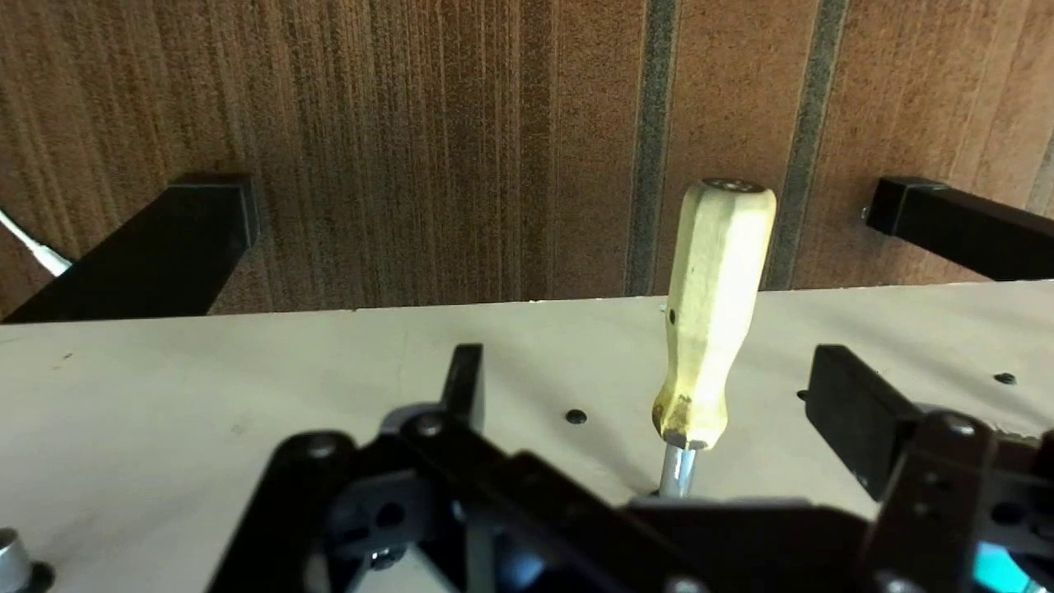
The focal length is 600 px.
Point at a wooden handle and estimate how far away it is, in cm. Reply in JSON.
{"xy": [729, 207], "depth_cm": 22.8}
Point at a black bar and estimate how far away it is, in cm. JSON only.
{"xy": [155, 270], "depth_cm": 66.6}
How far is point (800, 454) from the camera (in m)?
0.346
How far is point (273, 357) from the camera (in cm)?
42.2
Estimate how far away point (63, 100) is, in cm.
88.4
